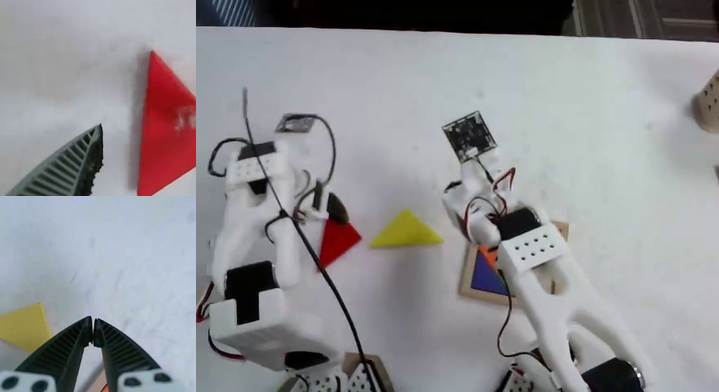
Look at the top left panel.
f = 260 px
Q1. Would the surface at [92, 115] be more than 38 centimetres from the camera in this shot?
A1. No

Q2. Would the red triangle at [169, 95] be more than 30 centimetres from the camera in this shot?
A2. No

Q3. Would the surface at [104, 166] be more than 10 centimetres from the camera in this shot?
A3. Yes

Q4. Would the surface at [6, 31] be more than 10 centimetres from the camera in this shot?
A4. Yes

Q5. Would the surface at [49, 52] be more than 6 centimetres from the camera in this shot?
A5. Yes

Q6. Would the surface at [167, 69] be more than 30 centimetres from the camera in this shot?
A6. No

